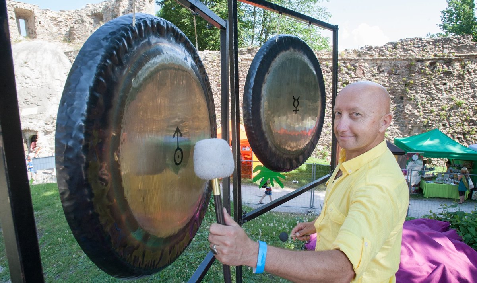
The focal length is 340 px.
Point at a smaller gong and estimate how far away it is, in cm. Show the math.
Pixel: (284, 103)
Opposite edges: (281, 171), (286, 34)
Apparent span = √((286 - 281)² + (171 - 34)²) = 137 px
Physical span ≈ 75.9 cm
Depth = focal length · physical span / apparent span = 340 · 75.9 / 137 = 188.4 cm
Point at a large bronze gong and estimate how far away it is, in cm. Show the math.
Pixel: (133, 145)
Opposite edges: (128, 277), (139, 13)
Apparent span = √((139 - 128)² + (277 - 13)²) = 264 px
Physical span ≈ 70.0 cm
Depth = focal length · physical span / apparent span = 340 · 70.0 / 264 = 90.2 cm
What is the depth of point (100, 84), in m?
0.77
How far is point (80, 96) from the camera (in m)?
0.74
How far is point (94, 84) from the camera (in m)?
0.75
